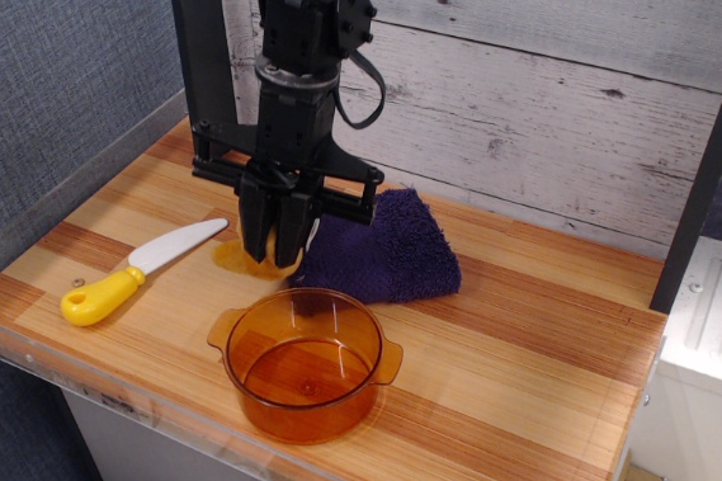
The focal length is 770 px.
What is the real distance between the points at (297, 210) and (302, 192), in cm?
1.0
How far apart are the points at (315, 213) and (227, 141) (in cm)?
5.7
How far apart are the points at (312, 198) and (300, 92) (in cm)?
5.8
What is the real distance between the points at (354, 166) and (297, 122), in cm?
3.9
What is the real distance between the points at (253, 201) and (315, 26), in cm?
9.9
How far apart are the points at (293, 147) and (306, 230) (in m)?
0.045
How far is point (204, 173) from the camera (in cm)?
40.9
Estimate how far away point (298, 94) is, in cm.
35.3
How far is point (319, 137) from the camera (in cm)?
38.8
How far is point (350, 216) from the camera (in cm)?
40.1
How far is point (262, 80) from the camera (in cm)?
35.6
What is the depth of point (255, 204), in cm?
40.1
